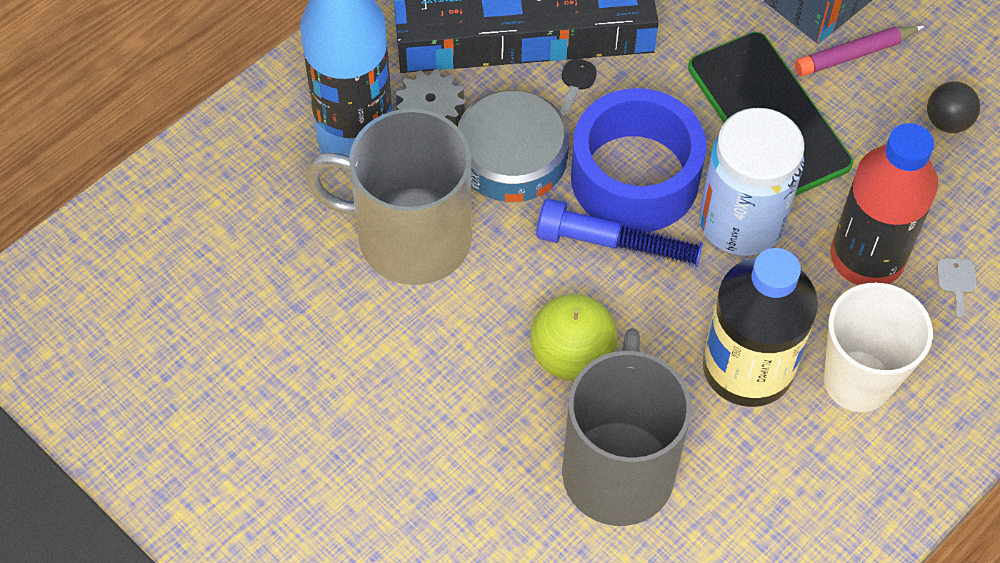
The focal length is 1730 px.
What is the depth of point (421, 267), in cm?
125.4
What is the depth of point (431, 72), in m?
1.370
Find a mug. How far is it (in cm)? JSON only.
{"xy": [624, 424], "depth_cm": 121.8}
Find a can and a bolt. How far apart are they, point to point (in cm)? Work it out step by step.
Can: at (515, 145), depth ≈ 129.4 cm
Bolt: at (609, 233), depth ≈ 127.0 cm
Gap in the image plane ≈ 9.6 cm
Depth gap = 129.4 - 127.0 = 2.4 cm
Distance = sqrt(gap in the image plane^2 + depth gap^2) = sqrt(9.6^2 + 2.4^2) = 9.9 cm
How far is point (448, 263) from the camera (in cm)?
126.5
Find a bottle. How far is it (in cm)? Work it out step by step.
Position in the image: (759, 329)
Edge pixels: (713, 311), (806, 342)
Span in the image = sqrt((806 - 713)^2 + (342 - 311)^2) = 98 px
Real span ≈ 6.4 cm
Depth = focal length * real span / span in the image = 1730 * 6.4 / 98 = 113.0 cm
